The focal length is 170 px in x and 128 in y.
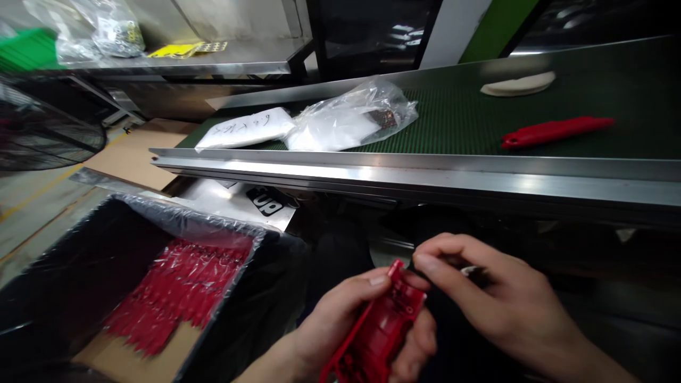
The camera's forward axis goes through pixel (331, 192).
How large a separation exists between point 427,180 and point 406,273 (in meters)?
0.166

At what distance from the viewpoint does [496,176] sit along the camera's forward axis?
0.221m

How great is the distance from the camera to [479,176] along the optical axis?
22.7 cm

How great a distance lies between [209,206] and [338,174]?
60.4cm

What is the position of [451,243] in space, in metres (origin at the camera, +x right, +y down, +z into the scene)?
(0.096, 0.054, 0.135)

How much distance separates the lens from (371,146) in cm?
32.2

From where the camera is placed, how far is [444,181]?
237mm

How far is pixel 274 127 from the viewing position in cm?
39.3

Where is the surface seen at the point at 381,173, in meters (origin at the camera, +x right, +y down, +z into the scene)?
(0.081, -0.039, 0.267)

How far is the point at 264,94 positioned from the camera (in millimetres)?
544

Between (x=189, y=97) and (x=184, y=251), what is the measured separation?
0.813 m

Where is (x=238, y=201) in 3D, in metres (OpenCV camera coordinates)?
(-0.343, 0.047, 0.633)

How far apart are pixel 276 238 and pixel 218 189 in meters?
0.460

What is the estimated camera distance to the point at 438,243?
140 mm

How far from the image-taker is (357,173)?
0.273 meters

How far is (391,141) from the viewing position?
321 millimetres

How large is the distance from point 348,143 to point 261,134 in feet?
0.686
